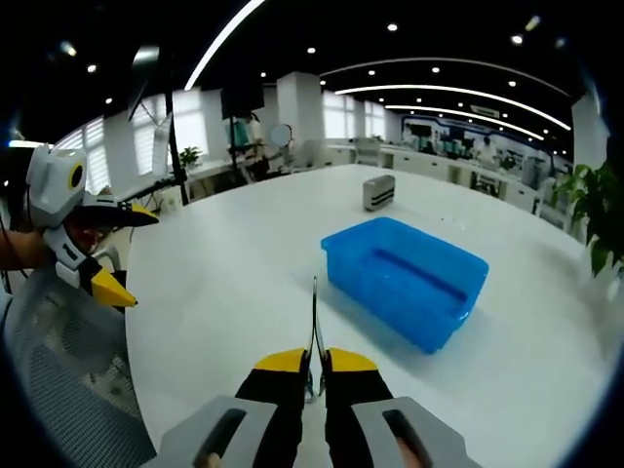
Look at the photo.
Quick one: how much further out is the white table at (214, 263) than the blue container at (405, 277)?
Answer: Approx. 5.2cm.
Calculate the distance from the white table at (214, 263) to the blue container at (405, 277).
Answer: Approx. 27.8cm.
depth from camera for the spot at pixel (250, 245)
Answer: Approx. 33.9cm.
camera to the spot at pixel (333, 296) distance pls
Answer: Approx. 22.7cm.
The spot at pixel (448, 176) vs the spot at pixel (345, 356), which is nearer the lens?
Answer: The spot at pixel (345, 356).
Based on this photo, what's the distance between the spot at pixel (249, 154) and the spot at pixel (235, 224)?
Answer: Approx. 207.2cm.
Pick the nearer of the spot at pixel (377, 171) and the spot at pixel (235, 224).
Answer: The spot at pixel (235, 224).
